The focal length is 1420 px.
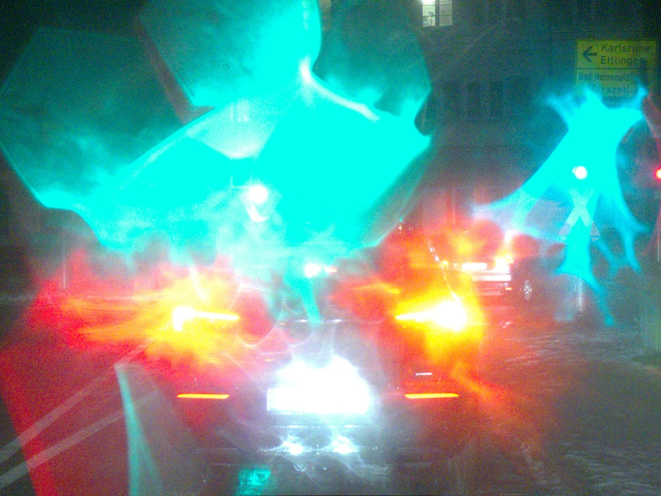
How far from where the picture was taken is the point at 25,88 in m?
68.5

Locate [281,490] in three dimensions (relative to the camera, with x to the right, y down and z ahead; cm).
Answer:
(-25, 122, 721)

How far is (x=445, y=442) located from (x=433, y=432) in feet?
0.26

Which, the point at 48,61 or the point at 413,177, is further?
the point at 48,61

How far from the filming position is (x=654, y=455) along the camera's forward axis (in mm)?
9123

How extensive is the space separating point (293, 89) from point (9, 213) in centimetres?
1083

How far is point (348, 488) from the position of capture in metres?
7.20

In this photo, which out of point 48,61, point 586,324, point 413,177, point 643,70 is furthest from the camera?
point 48,61

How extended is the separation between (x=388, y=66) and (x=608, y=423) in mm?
38212

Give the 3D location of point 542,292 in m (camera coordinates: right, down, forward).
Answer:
(4.39, 0.92, 29.36)

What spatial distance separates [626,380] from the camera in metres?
13.7

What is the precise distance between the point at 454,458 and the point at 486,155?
40.9 meters

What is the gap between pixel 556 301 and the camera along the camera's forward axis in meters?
25.3

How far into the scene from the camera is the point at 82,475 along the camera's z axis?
9.12m

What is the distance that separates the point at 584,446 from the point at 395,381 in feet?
9.07

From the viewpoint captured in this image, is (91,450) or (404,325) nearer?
(404,325)

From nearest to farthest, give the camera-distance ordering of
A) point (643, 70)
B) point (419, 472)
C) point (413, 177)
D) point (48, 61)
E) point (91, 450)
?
point (419, 472), point (91, 450), point (643, 70), point (413, 177), point (48, 61)

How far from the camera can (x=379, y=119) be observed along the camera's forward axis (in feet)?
158

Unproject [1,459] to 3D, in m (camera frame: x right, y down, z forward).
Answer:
(-2.30, 1.46, 9.89)

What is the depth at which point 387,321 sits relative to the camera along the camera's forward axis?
728 centimetres

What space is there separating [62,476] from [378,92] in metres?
39.9

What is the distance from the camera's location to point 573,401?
11880 millimetres
